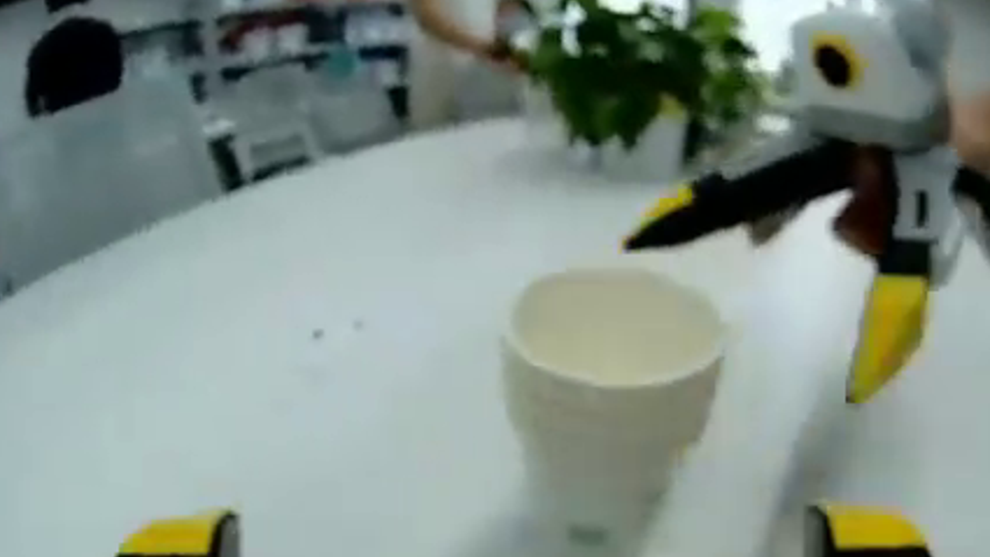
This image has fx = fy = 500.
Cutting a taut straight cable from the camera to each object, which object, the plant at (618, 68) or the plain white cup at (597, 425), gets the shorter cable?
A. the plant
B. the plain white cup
B. the plain white cup
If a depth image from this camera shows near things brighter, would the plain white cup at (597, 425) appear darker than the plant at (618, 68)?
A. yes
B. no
B. no
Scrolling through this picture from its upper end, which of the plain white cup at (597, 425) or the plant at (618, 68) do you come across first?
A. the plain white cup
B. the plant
B. the plant
